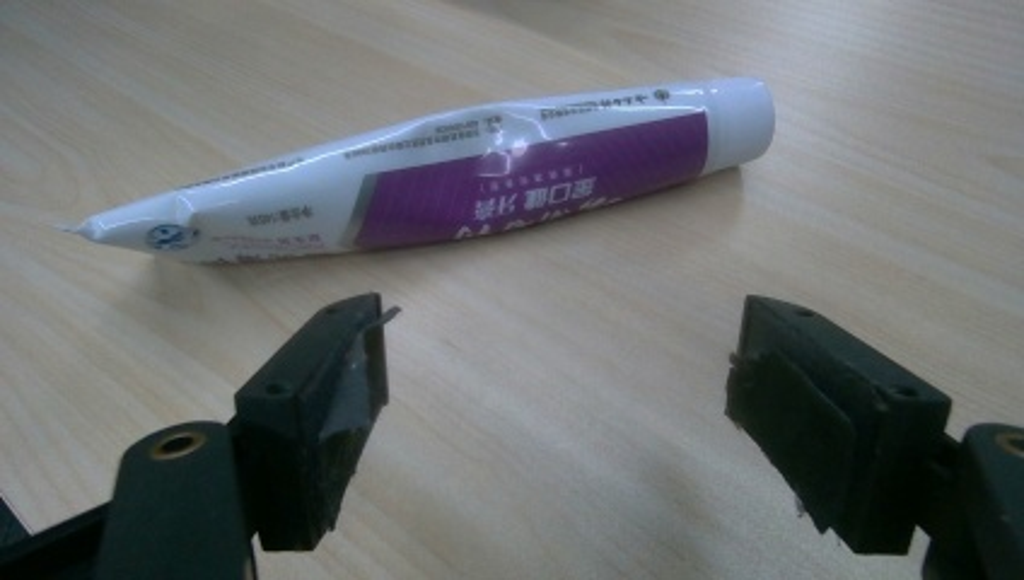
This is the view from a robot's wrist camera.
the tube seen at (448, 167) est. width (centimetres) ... 3.5
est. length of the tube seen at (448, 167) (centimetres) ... 18.9
